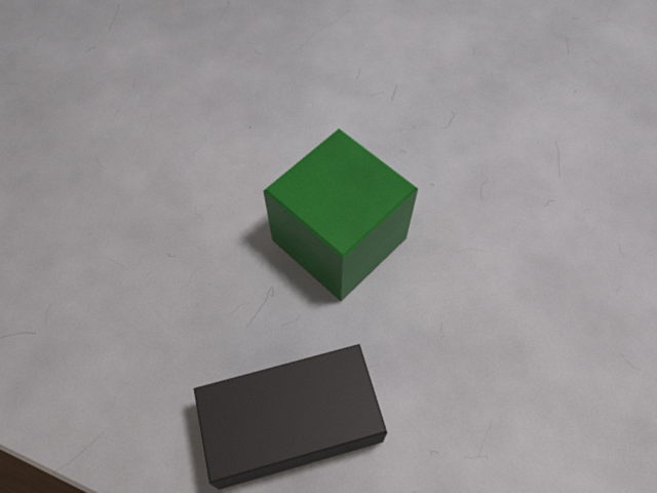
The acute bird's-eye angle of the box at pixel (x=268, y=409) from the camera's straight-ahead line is 75 deg.
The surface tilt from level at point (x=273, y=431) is 0 deg.
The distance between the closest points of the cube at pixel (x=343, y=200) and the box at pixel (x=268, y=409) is 3 cm.
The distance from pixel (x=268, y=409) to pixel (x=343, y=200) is 10 cm.
